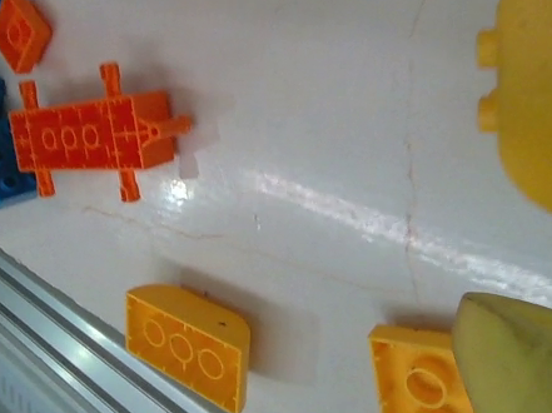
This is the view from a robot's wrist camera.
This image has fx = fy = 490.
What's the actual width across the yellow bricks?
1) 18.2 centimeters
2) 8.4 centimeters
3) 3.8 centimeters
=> 3
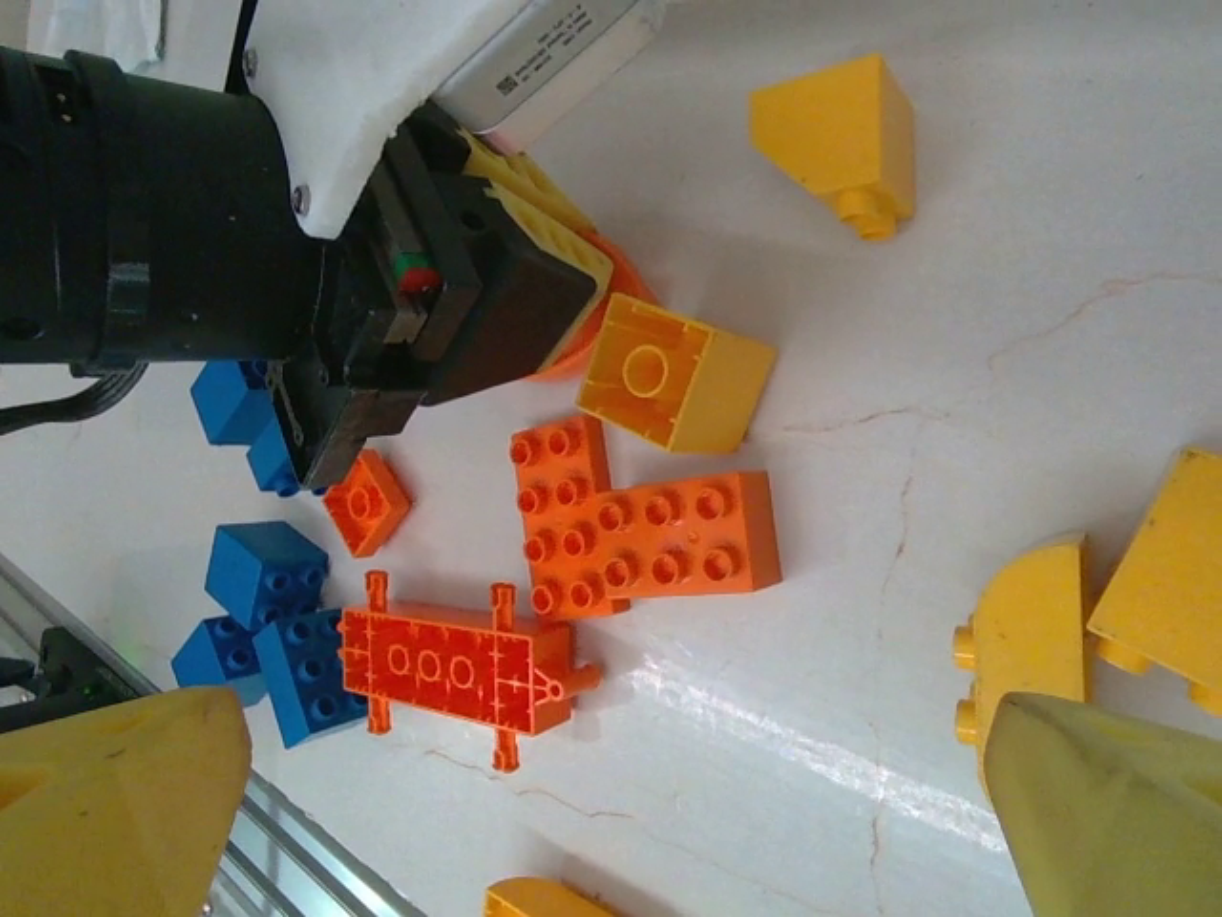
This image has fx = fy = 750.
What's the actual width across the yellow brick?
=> 3.2 centimeters
